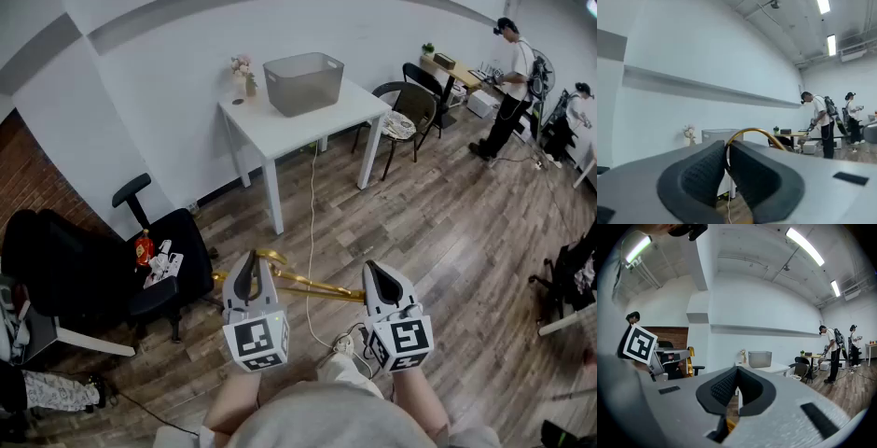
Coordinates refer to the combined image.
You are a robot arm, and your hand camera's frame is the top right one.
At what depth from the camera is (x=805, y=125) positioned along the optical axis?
4734mm

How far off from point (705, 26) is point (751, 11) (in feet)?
4.111

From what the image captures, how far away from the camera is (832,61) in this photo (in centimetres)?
395.0

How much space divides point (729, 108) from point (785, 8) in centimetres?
250.6

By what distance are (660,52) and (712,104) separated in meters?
0.850

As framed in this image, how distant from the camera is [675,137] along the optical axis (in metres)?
1.099

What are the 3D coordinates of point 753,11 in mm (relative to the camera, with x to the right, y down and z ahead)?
(388, -1893, 1716)

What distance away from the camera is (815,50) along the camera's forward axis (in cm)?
358.9

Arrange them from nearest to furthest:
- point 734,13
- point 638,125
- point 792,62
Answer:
point 638,125 < point 734,13 < point 792,62

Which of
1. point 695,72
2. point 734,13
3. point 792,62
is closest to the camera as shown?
point 695,72

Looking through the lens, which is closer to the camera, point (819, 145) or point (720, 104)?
point (720, 104)

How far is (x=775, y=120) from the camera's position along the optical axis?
2.780 m

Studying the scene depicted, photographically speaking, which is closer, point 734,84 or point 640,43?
point 640,43

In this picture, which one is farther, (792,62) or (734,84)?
(792,62)

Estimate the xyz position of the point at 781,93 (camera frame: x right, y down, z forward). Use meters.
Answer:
(1.086, -0.422, 2.783)

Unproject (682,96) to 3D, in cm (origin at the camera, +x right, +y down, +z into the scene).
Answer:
(-57.5, -14.7, 115.6)

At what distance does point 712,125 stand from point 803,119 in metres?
4.643

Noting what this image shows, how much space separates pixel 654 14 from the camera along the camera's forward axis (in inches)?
28.56

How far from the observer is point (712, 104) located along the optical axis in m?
1.450

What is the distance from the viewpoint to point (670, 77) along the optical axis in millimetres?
973

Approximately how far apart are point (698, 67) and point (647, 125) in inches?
30.17

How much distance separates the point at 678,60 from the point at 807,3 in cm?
294.3

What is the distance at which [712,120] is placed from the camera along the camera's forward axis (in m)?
1.445
